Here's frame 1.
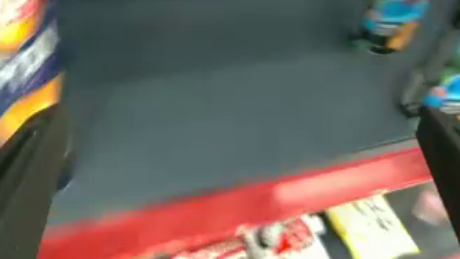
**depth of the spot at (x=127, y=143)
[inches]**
around 14.7 in

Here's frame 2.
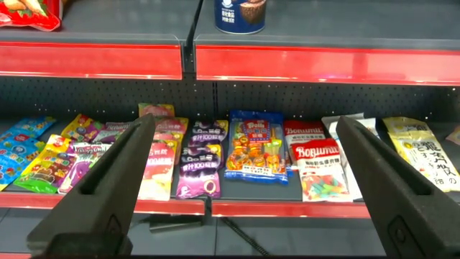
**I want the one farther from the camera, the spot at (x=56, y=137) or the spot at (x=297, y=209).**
the spot at (x=56, y=137)

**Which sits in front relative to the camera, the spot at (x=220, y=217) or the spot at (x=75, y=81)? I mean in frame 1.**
the spot at (x=220, y=217)

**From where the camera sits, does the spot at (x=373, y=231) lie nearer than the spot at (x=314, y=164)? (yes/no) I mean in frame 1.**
no

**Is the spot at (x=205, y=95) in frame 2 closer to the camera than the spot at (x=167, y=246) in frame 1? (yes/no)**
no

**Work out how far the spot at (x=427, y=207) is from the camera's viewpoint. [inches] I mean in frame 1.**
around 35.2 in

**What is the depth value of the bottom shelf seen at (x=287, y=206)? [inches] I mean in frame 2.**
around 21.7 in

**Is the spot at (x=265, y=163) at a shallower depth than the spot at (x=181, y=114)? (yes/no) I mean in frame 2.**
yes

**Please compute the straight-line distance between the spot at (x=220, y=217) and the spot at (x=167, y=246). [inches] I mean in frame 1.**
around 1.8 in

